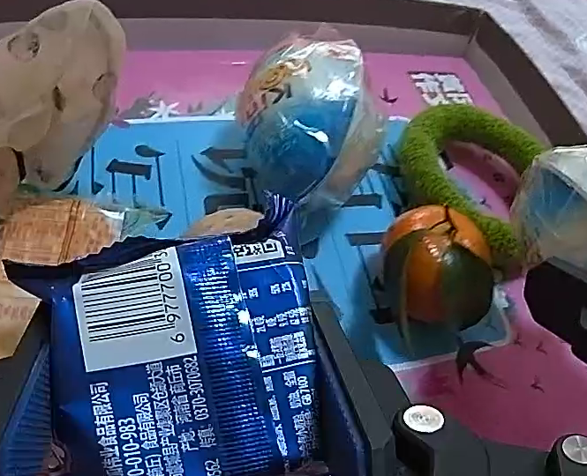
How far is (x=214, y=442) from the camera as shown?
94mm

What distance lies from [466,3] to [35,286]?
338 millimetres

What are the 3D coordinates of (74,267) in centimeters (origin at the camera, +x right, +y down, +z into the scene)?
(-4.3, 0.7, 10.3)

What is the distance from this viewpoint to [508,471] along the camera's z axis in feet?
0.257

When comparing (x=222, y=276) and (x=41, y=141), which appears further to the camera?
(x=41, y=141)

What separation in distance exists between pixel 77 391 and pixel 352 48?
0.468 feet

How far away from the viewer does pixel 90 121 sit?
152mm

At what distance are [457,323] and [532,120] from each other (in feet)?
0.444

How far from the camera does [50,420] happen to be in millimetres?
93

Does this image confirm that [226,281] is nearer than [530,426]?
Yes

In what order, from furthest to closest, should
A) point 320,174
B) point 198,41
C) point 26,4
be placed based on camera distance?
1. point 198,41
2. point 26,4
3. point 320,174

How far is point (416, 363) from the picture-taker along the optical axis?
0.172 m

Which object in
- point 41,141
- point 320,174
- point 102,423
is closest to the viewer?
point 102,423

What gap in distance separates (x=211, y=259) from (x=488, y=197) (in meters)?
0.156

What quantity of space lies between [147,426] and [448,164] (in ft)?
0.590

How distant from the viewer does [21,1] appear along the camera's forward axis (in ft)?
0.667

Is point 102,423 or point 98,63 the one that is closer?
point 102,423

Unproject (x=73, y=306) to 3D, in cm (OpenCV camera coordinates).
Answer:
(-4.1, 1.4, 9.8)

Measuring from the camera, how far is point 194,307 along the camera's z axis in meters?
0.103

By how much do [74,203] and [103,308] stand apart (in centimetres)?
6.2

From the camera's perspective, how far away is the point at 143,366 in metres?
0.097

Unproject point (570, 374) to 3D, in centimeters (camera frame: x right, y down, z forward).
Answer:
(10.4, 5.2, 18.0)

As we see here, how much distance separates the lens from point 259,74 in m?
0.176
